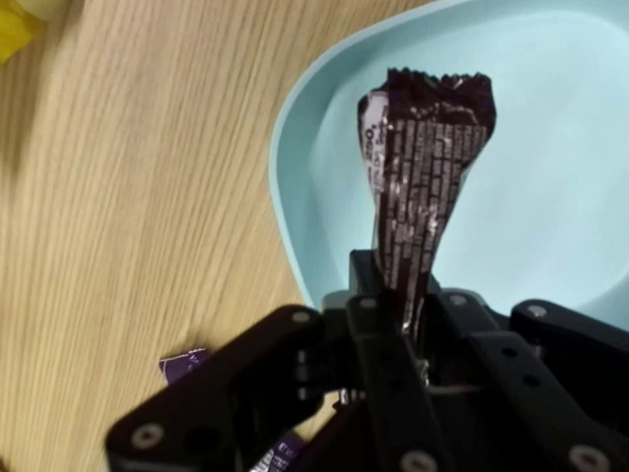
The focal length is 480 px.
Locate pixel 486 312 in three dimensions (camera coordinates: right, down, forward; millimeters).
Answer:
(45, 20, 128)

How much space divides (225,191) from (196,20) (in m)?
0.085

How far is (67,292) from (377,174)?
10.04 inches

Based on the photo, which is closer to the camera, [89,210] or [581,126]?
[581,126]

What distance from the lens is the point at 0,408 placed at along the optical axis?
1.175 ft

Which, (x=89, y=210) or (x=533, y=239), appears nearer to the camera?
(x=533, y=239)

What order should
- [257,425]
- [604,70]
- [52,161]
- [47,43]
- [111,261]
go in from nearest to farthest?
[257,425], [604,70], [47,43], [52,161], [111,261]

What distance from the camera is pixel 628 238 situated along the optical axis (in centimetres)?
24.5

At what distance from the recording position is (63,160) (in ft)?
0.864

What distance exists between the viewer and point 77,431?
0.361 metres

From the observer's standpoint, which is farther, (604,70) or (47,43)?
(47,43)

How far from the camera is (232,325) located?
11.80 inches

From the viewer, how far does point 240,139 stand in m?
0.247

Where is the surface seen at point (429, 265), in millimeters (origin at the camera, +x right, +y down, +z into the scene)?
(31, 8, 132)

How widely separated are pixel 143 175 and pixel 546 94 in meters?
0.206

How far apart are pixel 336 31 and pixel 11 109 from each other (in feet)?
0.584

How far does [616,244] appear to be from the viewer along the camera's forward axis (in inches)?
9.71

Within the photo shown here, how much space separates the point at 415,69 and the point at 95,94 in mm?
161

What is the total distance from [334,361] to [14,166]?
238mm

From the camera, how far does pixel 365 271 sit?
15.2cm

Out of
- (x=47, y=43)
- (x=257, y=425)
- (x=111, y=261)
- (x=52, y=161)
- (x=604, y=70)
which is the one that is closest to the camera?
(x=257, y=425)

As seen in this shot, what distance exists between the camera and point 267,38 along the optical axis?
225 millimetres

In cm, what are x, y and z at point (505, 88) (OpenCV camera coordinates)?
(8.7, -6.8, 22.3)
